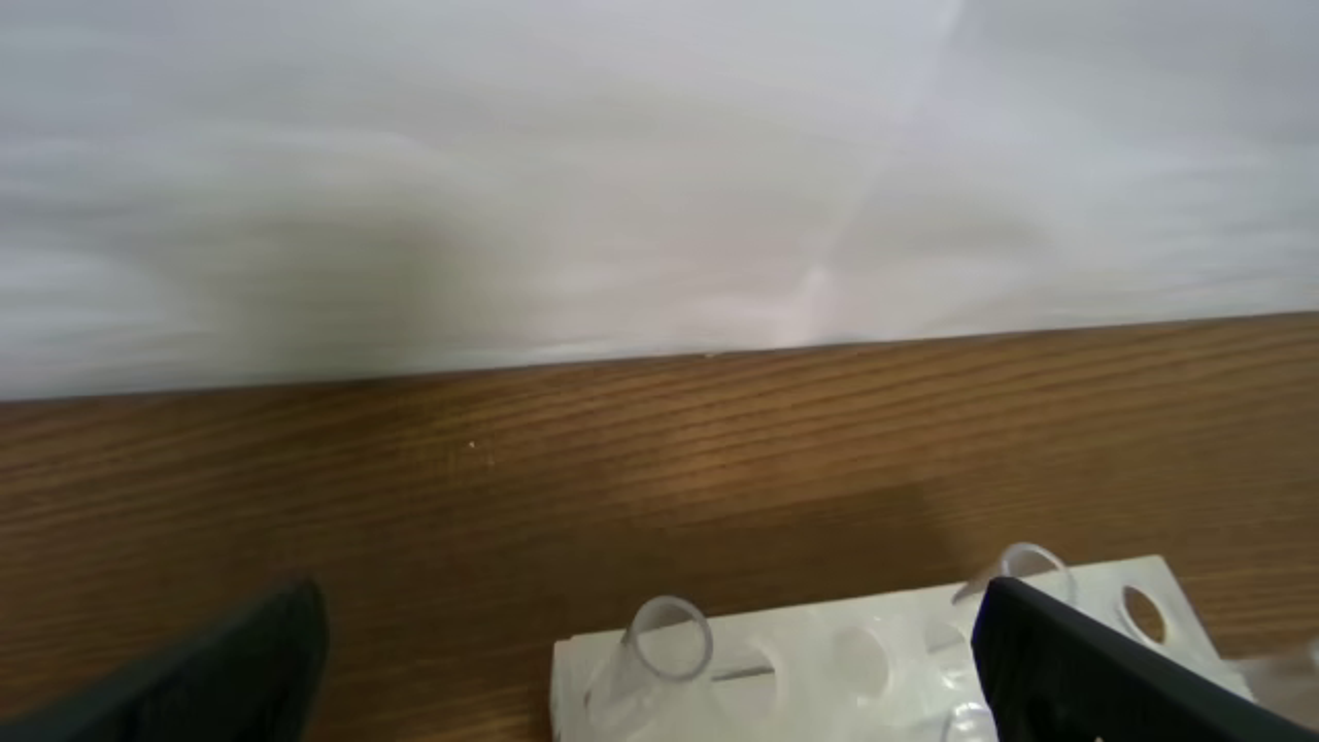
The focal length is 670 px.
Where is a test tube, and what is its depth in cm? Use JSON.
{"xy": [662, 656], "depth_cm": 16.2}
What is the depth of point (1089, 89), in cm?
23.1
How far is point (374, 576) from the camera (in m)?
0.25
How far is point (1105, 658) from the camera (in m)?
0.07
